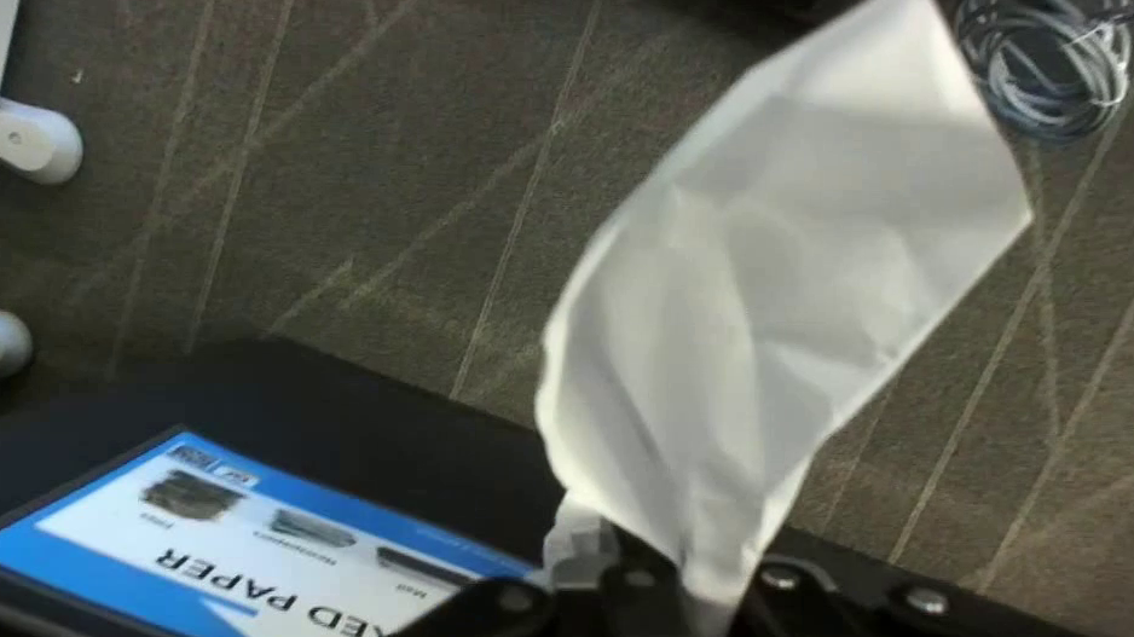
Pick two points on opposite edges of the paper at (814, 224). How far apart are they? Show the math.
Real span ≈ 9.5 cm
Opposite edges: (570, 542), (953, 44)
Span in the image = √((953 − 570)² + (542 − 44)²) = 628 px
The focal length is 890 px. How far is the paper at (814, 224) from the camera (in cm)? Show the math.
Distance from the camera = focal length × real span ÷ span in the image = 890 × 9.5 ÷ 628 = 13.5 cm
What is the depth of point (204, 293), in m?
0.994
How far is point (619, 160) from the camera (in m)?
0.931
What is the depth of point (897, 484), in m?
0.989
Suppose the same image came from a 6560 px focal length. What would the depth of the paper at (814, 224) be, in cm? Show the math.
Distance from the camera = focal length × real span ÷ span in the image = 6560 × 9.5 ÷ 628 = 99.2 cm
